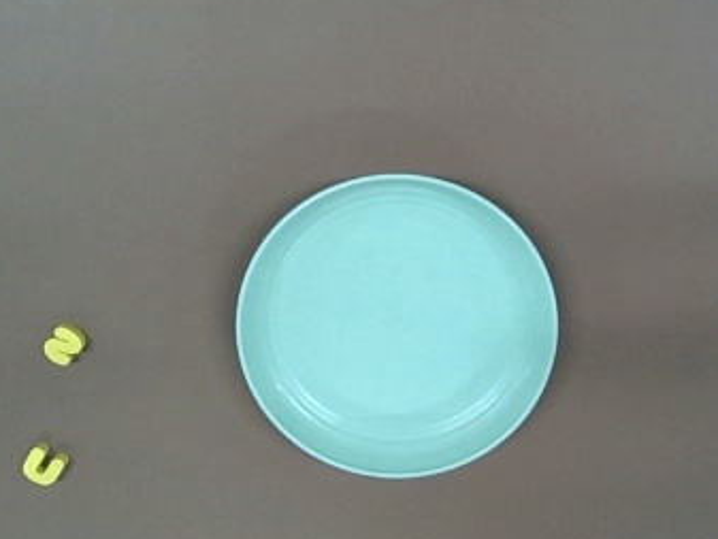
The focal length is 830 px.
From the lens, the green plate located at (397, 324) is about 53.0 centimetres away.
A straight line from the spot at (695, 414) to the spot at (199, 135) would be 36.9 centimetres long.
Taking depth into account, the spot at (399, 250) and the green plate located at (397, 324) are 4.9 centimetres apart.
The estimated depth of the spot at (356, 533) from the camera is 57.5 centimetres.
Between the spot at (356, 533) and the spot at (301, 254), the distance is 20.4 centimetres.
